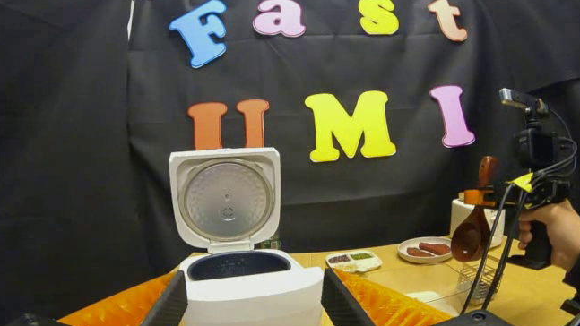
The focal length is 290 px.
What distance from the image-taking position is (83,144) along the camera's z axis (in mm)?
769

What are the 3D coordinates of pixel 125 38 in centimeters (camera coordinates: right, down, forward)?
(-68.9, -59.8, 96.1)

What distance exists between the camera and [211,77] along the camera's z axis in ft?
3.436

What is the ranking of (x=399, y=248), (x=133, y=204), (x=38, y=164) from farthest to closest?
(x=133, y=204)
(x=399, y=248)
(x=38, y=164)

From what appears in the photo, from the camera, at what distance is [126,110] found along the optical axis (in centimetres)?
98.5

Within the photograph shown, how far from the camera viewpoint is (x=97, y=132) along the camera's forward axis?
0.827 metres

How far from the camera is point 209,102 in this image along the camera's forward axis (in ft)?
3.413

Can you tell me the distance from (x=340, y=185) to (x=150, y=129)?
763 mm

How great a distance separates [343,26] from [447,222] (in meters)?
1.005

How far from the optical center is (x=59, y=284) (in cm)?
58.5

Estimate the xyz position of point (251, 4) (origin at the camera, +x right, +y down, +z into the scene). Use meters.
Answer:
(-0.152, -0.783, 1.055)

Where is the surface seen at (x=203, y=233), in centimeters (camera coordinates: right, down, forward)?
(-18.1, 17.4, 57.8)

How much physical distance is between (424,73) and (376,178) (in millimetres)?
538

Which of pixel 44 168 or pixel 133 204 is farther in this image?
pixel 133 204

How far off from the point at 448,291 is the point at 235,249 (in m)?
0.503

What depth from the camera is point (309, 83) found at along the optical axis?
1053 mm

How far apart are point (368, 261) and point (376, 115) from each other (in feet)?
2.003

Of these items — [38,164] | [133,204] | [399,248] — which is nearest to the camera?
[38,164]

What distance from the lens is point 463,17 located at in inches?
40.18

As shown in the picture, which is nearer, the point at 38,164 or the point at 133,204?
the point at 38,164

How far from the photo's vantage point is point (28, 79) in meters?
0.542

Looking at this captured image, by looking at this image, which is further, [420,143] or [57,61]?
[420,143]

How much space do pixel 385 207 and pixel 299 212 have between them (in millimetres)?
325
